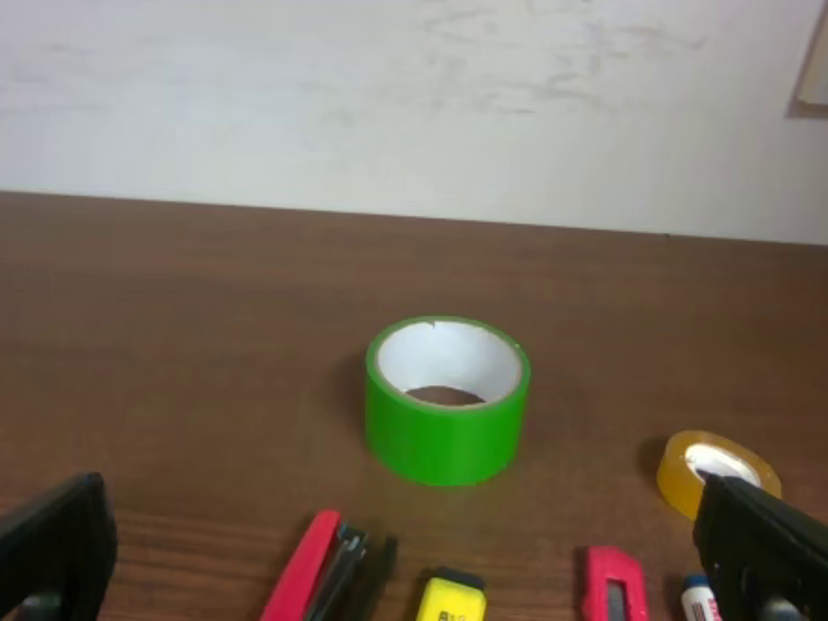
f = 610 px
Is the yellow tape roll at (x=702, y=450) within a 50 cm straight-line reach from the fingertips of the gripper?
Yes.

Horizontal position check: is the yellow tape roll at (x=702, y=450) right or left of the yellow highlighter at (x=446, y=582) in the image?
right

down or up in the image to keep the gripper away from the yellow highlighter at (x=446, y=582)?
up

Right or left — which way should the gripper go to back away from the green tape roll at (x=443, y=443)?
left

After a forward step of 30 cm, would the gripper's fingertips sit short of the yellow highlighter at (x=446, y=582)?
No.

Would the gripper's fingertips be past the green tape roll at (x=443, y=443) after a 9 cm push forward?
No.

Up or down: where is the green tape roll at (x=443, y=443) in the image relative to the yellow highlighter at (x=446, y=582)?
up

